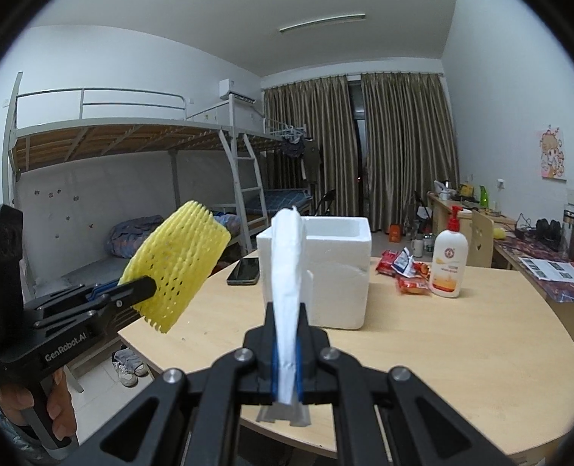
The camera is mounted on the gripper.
how far between the surface at (345, 110) and the surface at (230, 180) 2.24 meters.
how far between the surface at (298, 160) and the surface at (314, 90) 1.35 meters.
how far between the surface at (425, 221) and the surface at (370, 68) 2.72 meters.
Find the distance between the surface at (425, 221) and the camera. 2.71 meters.
